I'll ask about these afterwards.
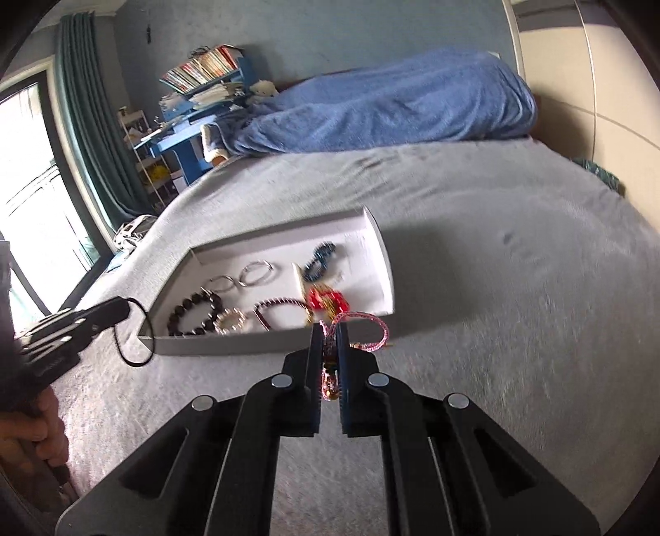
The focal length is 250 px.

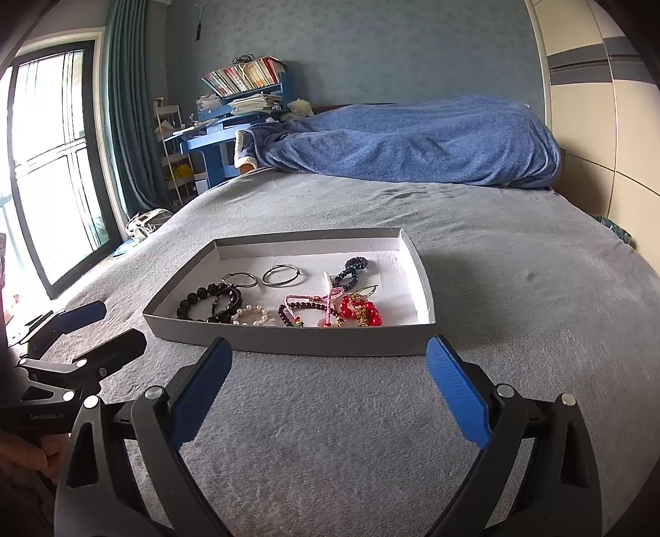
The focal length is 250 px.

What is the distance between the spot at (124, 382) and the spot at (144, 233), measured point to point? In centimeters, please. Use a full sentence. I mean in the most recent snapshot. Going straight from the spot at (124, 382) to the spot at (144, 233) covers 153.1 centimetres.
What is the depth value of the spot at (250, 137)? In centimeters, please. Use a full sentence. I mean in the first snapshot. In camera coordinates, the spot at (250, 137) has a depth of 92.5 centimetres.
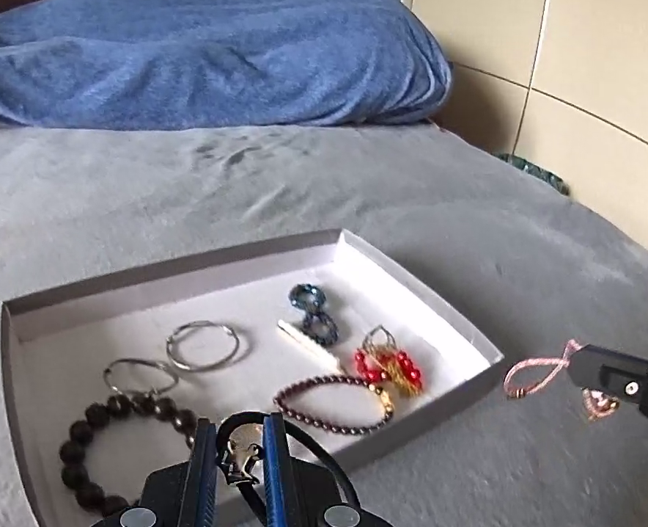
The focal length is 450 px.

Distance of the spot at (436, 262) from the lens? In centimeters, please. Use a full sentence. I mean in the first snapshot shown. From the lens, the spot at (436, 262) is about 27.7 centimetres away.
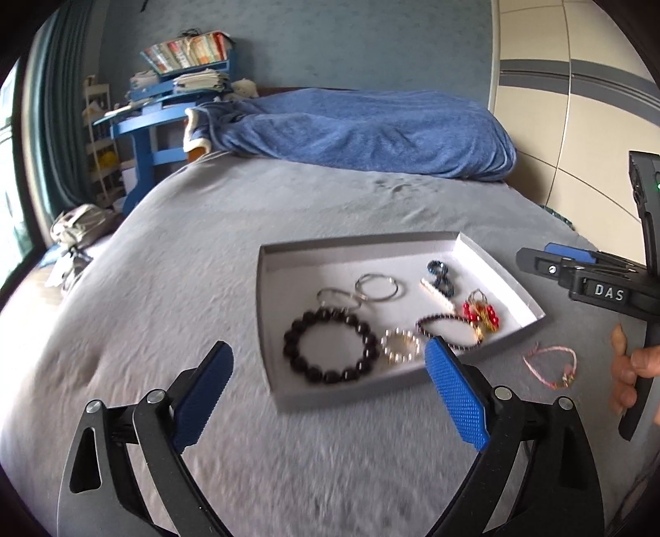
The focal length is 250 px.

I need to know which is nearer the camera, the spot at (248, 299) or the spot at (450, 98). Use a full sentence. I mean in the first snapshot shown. Between the spot at (450, 98) and the spot at (248, 299), the nearer to the camera turns out to be the spot at (248, 299).
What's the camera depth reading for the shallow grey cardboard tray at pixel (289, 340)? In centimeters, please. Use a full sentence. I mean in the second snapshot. The range from the camera to the shallow grey cardboard tray at pixel (289, 340) is 20.1 centimetres.
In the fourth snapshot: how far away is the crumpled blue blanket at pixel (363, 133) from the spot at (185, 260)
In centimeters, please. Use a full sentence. The distance separating the spot at (185, 260) and the crumpled blue blanket at pixel (363, 133) is roughly 80.2 centimetres.
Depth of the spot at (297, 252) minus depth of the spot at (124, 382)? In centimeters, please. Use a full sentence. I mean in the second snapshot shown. The depth of the spot at (297, 252) exceeds that of the spot at (124, 382) by 18.9 centimetres.
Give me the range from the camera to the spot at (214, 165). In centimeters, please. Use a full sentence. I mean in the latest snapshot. The image puts the spot at (214, 165) at a depth of 68.1 centimetres.
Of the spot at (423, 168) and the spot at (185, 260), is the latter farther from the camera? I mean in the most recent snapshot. No.
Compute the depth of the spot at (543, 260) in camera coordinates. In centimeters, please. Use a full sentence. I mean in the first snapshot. From where the picture was taken, the spot at (543, 260) is about 22.9 centimetres away.
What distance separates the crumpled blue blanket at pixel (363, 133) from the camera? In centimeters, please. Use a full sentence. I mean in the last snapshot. The distance between the lens and the crumpled blue blanket at pixel (363, 133) is 84.2 centimetres.
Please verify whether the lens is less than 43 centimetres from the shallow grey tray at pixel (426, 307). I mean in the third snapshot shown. Yes.
